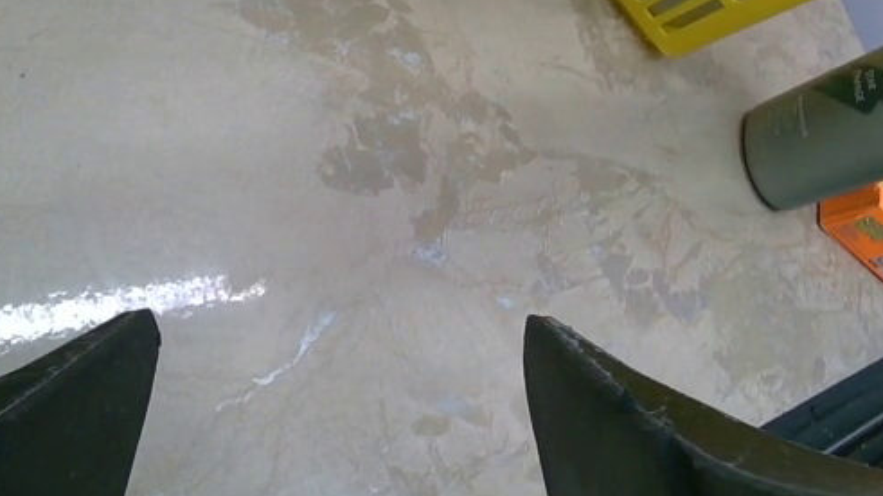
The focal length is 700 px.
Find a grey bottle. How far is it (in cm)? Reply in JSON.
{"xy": [855, 128], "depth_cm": 42.0}
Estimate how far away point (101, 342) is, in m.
0.12
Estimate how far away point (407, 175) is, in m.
0.33
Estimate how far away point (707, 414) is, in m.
0.09
